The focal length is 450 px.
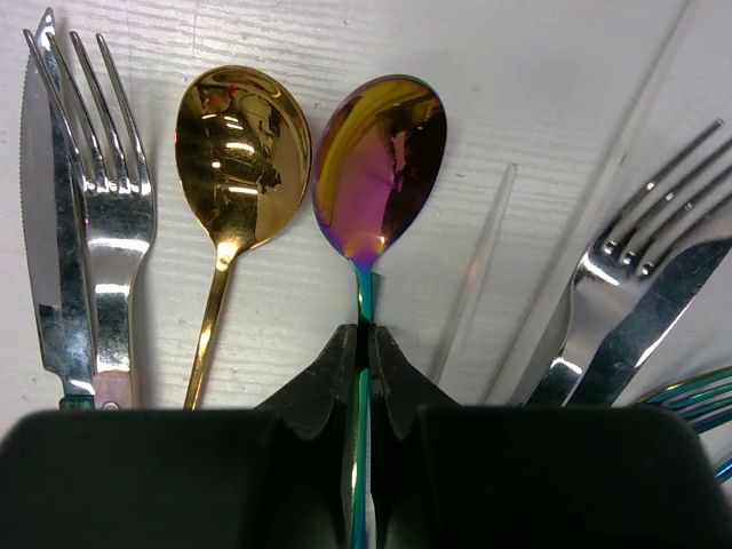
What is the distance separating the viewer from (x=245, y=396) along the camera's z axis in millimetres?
158

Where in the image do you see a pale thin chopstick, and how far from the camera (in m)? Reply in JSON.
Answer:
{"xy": [480, 259], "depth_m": 0.148}

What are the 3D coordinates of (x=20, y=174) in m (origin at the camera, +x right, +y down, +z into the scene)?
(-0.109, -0.031, 0.142)

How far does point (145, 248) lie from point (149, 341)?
32mm

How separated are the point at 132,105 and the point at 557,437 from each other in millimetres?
150

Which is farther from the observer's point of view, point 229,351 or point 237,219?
point 229,351

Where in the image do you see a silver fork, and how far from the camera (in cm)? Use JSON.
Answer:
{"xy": [109, 195], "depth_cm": 14.3}

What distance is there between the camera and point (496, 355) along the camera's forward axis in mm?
154

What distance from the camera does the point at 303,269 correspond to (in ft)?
0.487

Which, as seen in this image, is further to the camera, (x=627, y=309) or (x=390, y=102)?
(x=627, y=309)

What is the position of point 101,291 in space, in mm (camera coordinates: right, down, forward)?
(-86, 6, 148)

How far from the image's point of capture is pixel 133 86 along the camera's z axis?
0.449ft

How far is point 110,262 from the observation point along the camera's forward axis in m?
0.147

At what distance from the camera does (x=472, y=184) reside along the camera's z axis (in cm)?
14.3

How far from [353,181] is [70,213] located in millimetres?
92

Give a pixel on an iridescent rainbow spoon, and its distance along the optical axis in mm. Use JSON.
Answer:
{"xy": [381, 160], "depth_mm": 128}

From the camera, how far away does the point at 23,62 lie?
135mm

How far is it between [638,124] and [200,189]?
135 mm

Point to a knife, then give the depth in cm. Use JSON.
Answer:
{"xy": [48, 230], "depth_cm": 14.4}

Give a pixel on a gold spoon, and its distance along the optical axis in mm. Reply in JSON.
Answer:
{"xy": [240, 150], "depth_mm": 128}

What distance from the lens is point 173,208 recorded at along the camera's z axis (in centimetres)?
14.4
